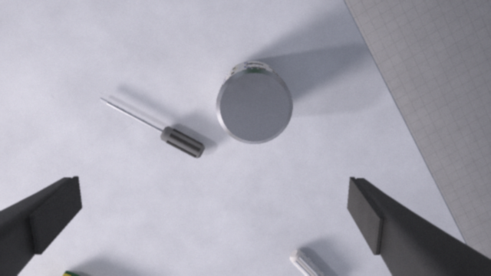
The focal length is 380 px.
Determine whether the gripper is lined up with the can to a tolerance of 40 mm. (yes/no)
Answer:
Yes.
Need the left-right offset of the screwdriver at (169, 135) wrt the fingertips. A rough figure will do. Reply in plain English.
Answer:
I'd say 78 mm left.
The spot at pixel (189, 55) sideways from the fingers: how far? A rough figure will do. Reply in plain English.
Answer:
Around 53 mm left.
